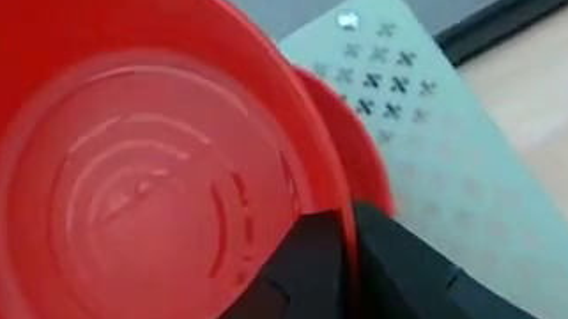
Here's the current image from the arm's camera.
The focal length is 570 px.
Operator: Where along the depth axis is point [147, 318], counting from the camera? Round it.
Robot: approx. 15 cm
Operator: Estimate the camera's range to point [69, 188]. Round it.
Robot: approx. 15 cm
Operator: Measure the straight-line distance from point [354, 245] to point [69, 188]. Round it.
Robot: approx. 9 cm
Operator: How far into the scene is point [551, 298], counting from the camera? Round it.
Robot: approx. 19 cm
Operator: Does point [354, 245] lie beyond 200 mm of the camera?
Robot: no
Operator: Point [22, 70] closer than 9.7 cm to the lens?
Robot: no
